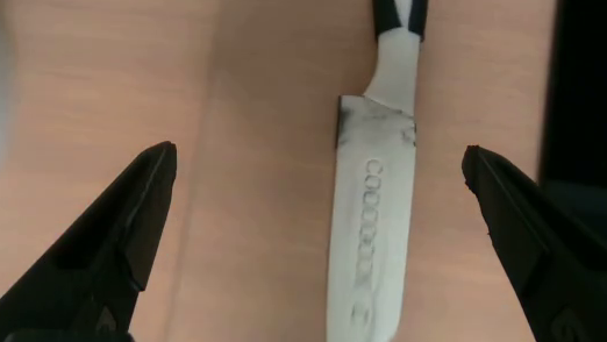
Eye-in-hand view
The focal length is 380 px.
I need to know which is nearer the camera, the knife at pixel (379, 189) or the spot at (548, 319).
The spot at (548, 319).
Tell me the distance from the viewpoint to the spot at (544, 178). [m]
Roughly 0.209 metres.
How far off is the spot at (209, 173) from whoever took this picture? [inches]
Roughly 8.5 inches.
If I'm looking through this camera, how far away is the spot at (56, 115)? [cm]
Roughly 22.0 centimetres.
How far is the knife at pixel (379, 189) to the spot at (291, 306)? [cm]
Roughly 8.1 centimetres.
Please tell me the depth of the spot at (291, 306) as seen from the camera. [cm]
Roughly 21.1 centimetres.
